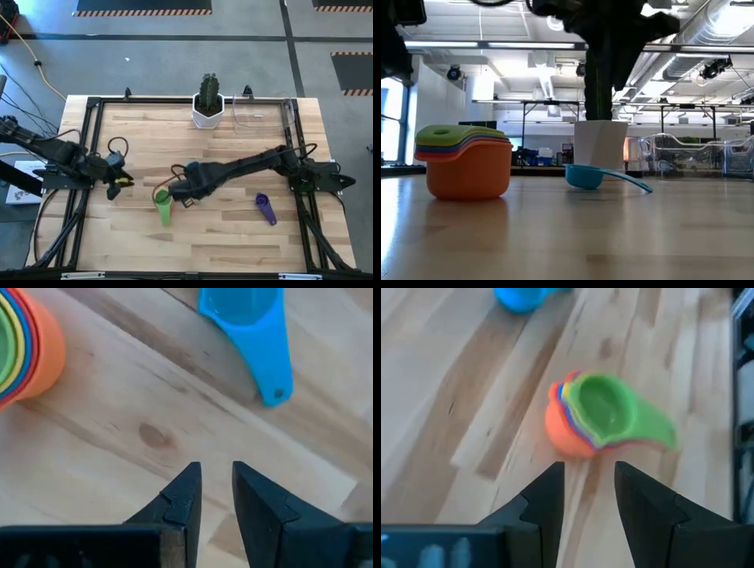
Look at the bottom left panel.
Q1. Report the horizontal and vertical correction that brings the gripper in line with the blue cup at [249, 327].
A1. Right by 3.0 cm / up by 6.1 cm

Q2. Ignoring left-right and up-down, how far ahead of the fingers along the gripper's pointing direction is the blue cup at [249, 327]?
A2. 11.0 cm

